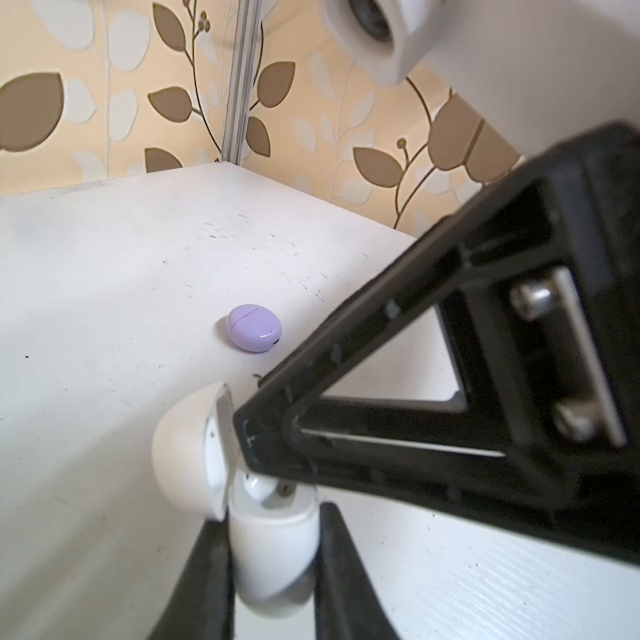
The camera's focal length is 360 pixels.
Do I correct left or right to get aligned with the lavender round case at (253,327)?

left

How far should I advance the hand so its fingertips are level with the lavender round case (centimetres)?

20.7

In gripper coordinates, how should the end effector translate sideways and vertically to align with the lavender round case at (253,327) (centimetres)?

left: 1.6 / down: 5.5

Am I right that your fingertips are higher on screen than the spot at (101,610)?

yes

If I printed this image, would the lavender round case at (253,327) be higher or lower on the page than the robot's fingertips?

higher

